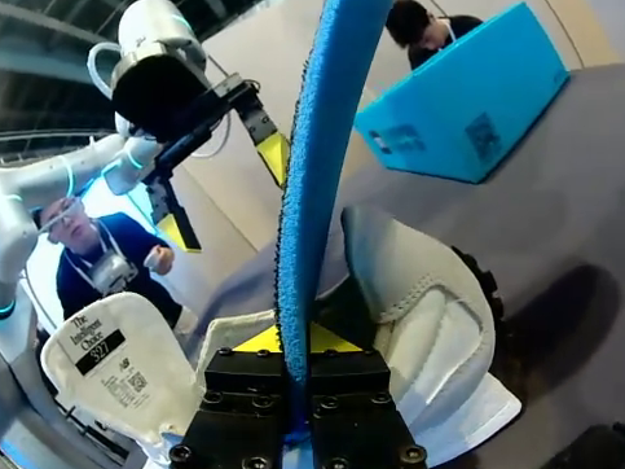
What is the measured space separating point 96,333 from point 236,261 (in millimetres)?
2008

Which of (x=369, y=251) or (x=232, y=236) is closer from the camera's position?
(x=369, y=251)

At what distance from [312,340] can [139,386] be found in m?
0.111

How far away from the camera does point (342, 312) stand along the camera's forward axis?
12.8 centimetres

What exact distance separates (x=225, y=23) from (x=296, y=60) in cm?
419.3

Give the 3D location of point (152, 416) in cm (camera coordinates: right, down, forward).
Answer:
(-9.1, 10.8, 11.2)

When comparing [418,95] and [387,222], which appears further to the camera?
[418,95]

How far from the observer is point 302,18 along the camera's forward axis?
134.7 cm

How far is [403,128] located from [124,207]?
1957mm

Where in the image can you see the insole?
(335, 100)

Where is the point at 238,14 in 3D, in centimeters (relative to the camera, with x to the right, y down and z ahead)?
(-138.2, -425.9, 388.7)

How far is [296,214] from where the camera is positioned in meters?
0.079

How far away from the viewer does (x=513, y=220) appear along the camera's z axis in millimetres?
188

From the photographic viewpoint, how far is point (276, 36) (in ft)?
4.515

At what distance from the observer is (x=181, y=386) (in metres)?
0.131

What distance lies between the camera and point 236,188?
6.020ft

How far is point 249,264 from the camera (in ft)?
2.689

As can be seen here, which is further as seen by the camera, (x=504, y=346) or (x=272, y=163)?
(x=272, y=163)
